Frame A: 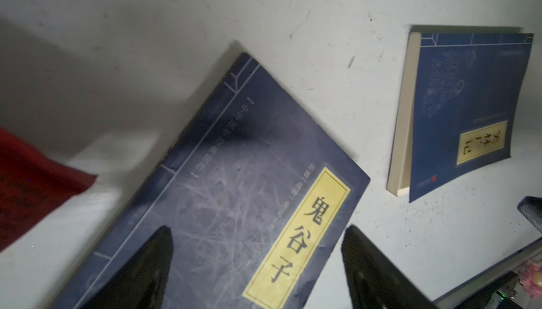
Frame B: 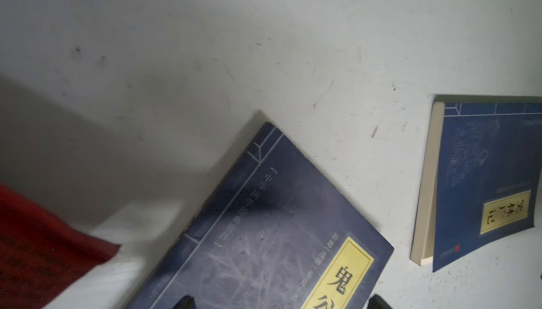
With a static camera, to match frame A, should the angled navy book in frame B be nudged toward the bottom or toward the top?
toward the top
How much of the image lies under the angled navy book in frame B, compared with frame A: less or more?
less
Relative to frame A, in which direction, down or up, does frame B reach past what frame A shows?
up
